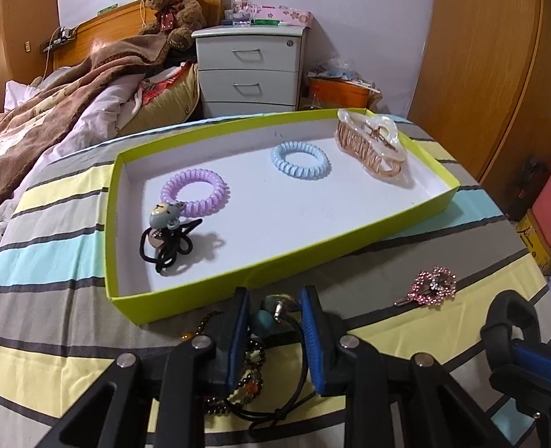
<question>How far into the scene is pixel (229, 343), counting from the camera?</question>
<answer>3.1 in</answer>
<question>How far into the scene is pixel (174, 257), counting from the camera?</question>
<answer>5.9 in</answer>
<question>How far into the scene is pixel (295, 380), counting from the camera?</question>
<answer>4.4 in</answer>
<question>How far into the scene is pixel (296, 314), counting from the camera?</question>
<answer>4.7 in</answer>
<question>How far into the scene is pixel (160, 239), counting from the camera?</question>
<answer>5.7 in</answer>
